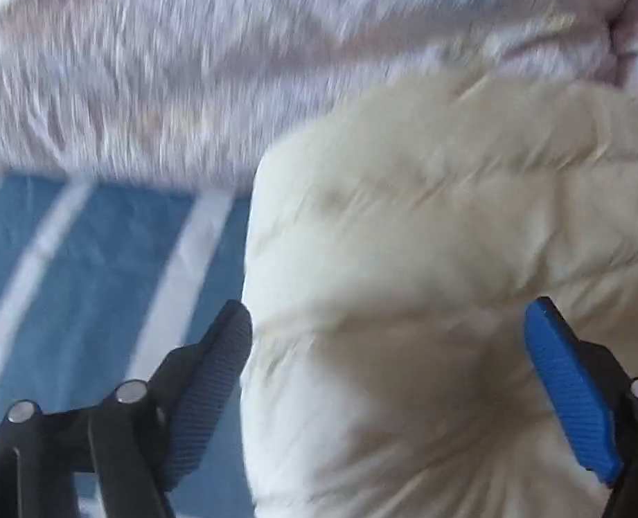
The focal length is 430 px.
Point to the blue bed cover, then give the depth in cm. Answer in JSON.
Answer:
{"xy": [80, 271], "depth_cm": 28.1}

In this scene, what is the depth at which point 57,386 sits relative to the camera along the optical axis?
23.2 cm

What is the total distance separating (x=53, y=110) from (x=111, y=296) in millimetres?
157

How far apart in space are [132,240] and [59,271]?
0.215 feet

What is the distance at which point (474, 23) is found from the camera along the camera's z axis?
0.221 metres

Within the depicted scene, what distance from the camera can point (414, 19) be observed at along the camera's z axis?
22.3cm

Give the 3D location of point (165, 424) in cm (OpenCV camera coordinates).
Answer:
(-2.9, 3.1, 7.3)

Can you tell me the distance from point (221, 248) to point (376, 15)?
0.181m

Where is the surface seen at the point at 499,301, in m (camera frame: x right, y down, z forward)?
(0.059, 0.015, 0.132)

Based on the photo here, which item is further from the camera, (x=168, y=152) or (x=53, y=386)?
(x=168, y=152)

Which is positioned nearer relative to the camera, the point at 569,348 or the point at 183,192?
the point at 569,348

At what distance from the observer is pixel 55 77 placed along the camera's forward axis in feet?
0.877

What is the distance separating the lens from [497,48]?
235 millimetres

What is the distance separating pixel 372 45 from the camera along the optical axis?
24.0 cm

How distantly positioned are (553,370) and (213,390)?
78 millimetres

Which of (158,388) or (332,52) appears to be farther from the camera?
(332,52)

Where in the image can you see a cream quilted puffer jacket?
(460, 300)

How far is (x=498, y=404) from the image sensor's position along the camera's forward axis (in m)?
0.129

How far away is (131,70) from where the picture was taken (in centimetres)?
26.4
